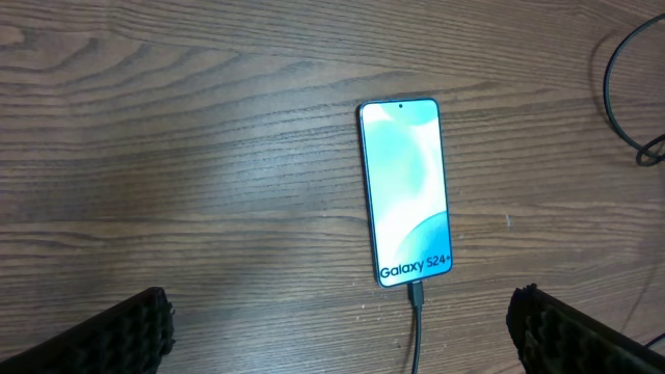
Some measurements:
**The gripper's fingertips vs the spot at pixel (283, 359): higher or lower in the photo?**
Higher

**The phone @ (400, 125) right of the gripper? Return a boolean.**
True

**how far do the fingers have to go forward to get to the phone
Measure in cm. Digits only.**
20.5

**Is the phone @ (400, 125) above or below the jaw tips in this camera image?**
Above

